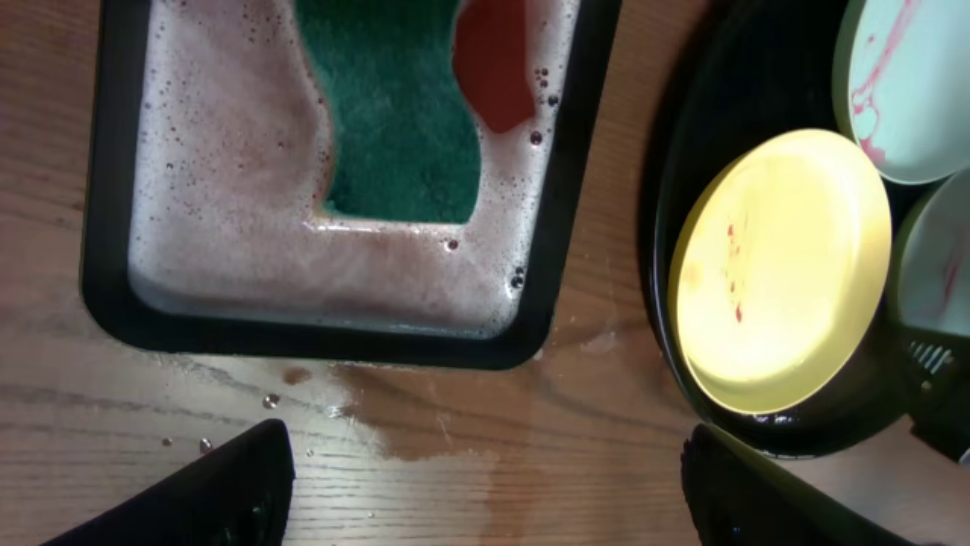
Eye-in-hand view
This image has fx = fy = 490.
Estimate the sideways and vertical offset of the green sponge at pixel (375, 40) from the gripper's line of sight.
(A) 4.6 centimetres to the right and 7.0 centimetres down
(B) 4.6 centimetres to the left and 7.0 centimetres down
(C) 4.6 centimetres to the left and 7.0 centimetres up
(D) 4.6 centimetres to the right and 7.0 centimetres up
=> C
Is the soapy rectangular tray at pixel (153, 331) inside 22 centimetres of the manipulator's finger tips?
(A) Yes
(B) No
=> A
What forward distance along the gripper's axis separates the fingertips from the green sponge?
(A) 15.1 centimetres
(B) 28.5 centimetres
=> A
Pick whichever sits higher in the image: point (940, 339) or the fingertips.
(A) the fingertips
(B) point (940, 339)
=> B
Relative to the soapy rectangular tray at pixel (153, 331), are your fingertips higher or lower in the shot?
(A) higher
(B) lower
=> B
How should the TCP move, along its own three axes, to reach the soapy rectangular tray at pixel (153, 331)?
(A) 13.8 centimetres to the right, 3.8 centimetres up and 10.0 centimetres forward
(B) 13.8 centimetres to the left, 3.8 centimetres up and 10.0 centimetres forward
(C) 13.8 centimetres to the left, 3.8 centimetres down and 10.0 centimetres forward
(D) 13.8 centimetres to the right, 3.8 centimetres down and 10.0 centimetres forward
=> C
